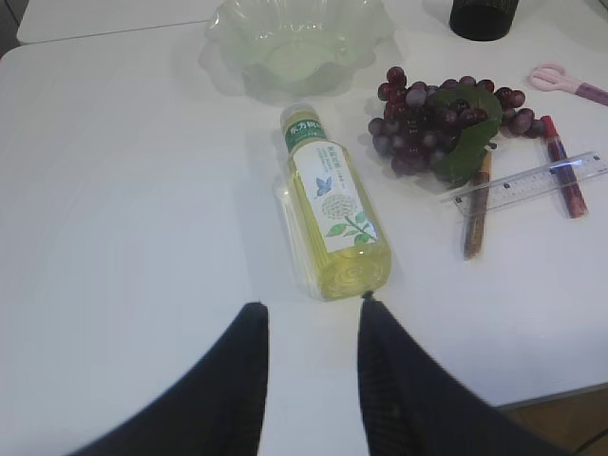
**Question:** What's the sideways correction so the jaws line up with the bottle at <331, 207>? Tell me briefly.
**Answer:** 1.8 cm right, roughly.

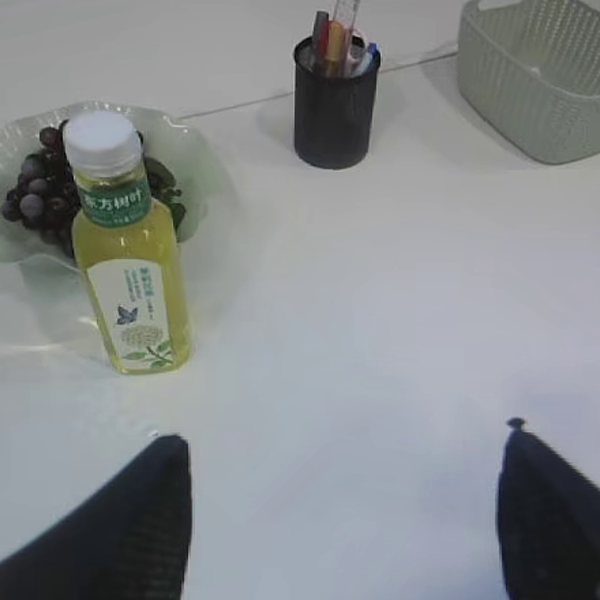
**Question:** What's the sideways correction so the jaws line up with the juice bottle at <131, 248>? Tell me briefly.
**Answer:** 12.9 cm left, roughly.

